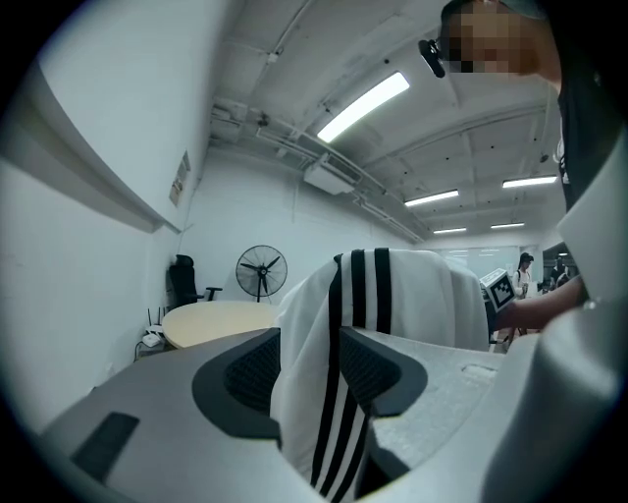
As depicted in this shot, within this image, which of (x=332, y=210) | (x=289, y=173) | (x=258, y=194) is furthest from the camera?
(x=332, y=210)

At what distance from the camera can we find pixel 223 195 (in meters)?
2.089

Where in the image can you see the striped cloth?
(358, 321)

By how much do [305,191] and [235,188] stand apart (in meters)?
1.415

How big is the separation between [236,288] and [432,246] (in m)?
6.890

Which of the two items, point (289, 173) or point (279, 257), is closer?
point (279, 257)

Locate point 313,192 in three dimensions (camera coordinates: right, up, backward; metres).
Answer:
(0.002, 1.337, -3.113)

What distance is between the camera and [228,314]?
103.6 centimetres

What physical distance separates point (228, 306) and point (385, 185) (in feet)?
14.951

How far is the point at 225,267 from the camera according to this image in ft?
6.903

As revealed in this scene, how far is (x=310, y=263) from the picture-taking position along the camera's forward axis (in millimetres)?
3025

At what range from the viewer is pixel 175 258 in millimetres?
1482

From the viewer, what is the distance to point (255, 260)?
213.4 centimetres

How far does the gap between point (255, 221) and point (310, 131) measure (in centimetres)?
180.9

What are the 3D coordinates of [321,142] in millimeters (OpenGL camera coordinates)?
(117, 1628, -1899)

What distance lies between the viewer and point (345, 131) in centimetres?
212.4

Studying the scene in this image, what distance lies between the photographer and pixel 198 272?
1.861 m

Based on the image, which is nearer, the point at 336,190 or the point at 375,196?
the point at 336,190
